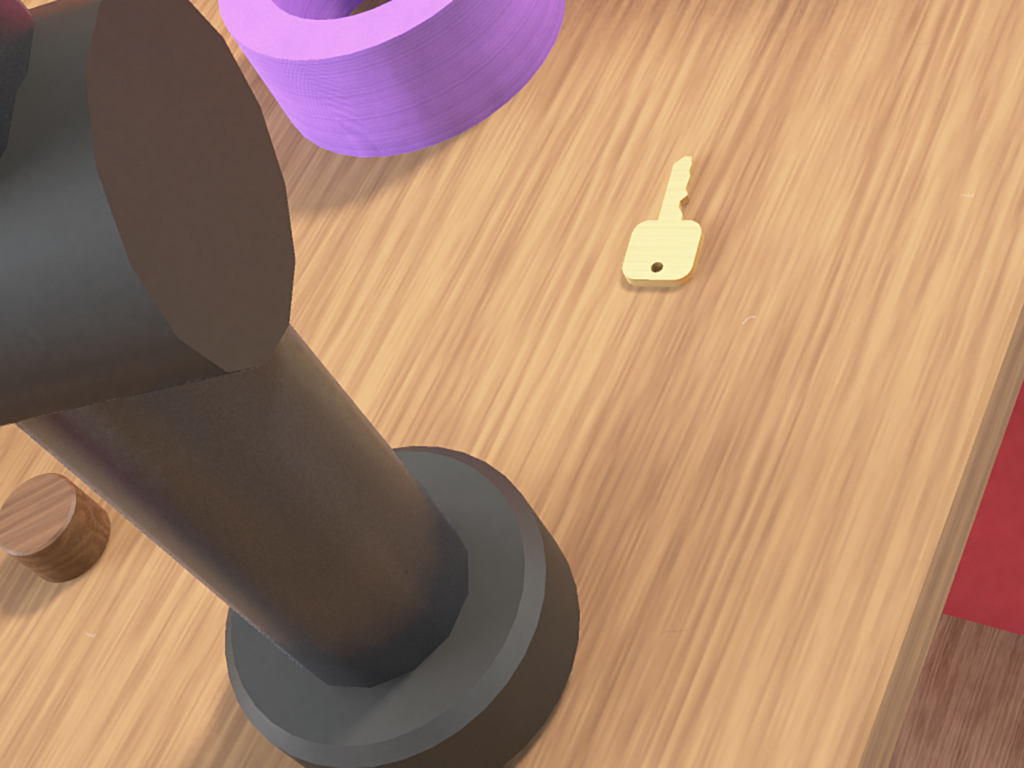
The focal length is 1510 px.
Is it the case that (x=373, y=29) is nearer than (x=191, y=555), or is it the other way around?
(x=191, y=555)

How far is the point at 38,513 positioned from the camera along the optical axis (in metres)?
0.456

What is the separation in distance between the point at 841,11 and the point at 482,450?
183mm

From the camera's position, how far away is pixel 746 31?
1.608ft

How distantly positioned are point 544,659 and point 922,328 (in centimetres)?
13.7

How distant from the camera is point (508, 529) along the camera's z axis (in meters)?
0.376

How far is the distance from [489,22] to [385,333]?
0.107 meters

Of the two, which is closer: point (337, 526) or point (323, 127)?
point (337, 526)

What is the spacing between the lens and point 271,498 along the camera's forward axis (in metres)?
0.302

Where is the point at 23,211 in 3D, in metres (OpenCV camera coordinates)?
(-0.073, -0.026, 0.226)

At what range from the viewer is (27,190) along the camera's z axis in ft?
0.738

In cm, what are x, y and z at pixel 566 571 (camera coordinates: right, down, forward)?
(1.4, 4.9, 39.1)

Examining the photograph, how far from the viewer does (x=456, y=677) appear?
359mm

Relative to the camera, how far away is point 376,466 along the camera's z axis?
1.085 feet

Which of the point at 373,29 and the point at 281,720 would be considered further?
the point at 373,29

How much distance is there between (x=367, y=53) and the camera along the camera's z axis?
478 mm

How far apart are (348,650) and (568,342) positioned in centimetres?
13.4

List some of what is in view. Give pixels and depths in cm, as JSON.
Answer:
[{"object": "cylinder", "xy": [53, 528], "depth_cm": 45.0}]
